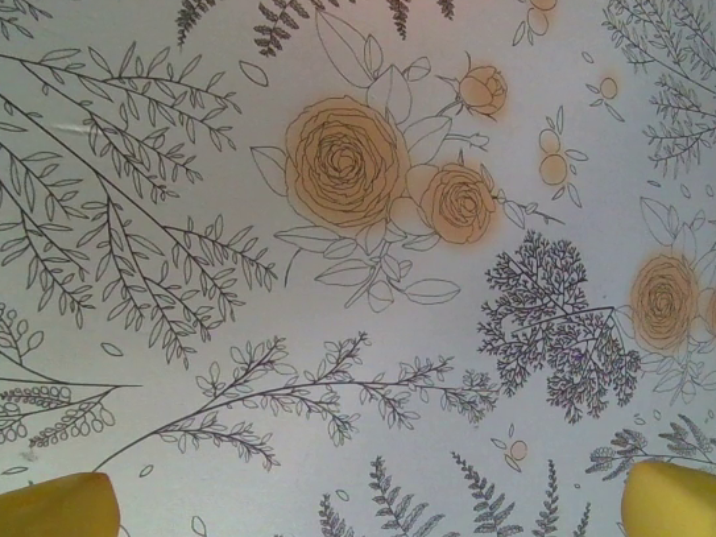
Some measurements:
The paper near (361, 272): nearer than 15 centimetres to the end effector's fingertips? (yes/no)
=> yes
